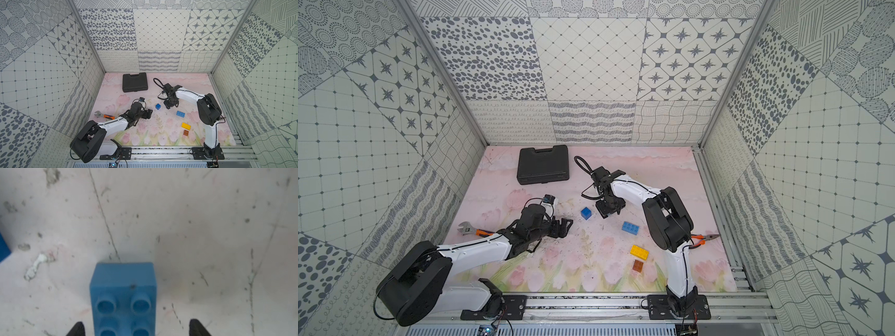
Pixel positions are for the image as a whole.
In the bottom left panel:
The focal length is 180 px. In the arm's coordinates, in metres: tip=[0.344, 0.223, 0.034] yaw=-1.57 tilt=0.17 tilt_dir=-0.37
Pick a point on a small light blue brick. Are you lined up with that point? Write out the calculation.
Small light blue brick: at (123, 295)
Going straight down, the gripper lands at: (136, 332)
Error right in the picture: about -0.006 m
Error up in the picture: about 0.026 m
Picture right, in the arm's axes = (cos(yaw), sin(yaw)) = (cos(-1.57), sin(-1.57)) = (0.001, -1.000)
Picture up, in the arm's axes = (-sin(yaw), cos(yaw)) = (1.000, 0.001)
Move = error right * picture right + error up * picture up = -0.006 * (0.001, -1.000) + 0.026 * (1.000, 0.001) = (0.026, 0.006) m
Target = tip + move = (0.344, 0.223) + (0.026, 0.006) = (0.370, 0.229) m
Distance to move = sqrt(0.026^2 + 0.006^2) = 0.027 m
Lined up (within 0.02 m)? 0.027 >= 0.02, so no
